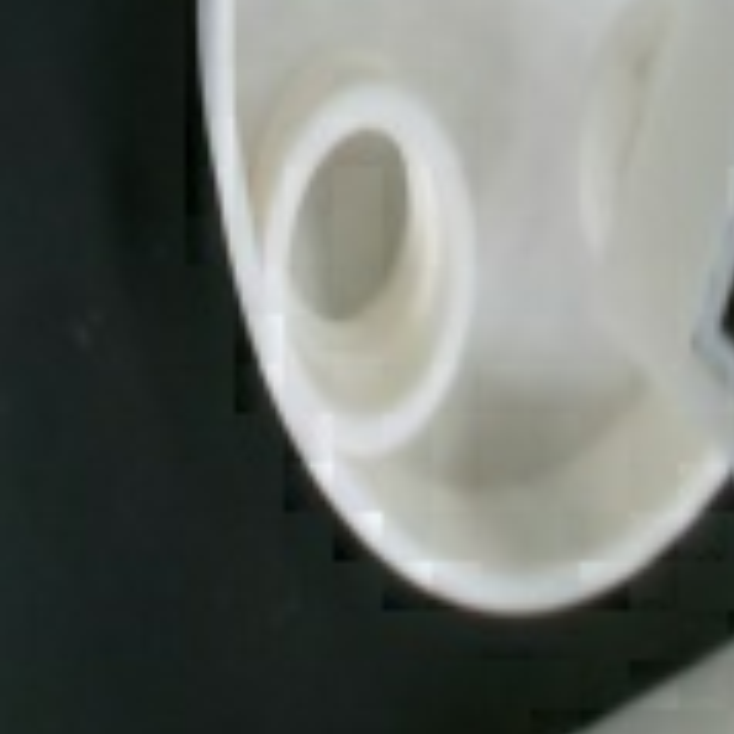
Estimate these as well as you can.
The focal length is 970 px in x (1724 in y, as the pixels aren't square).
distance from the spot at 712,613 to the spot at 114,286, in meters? 0.124 m
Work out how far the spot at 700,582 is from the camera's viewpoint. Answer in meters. 0.202 m
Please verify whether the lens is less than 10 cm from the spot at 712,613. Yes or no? no
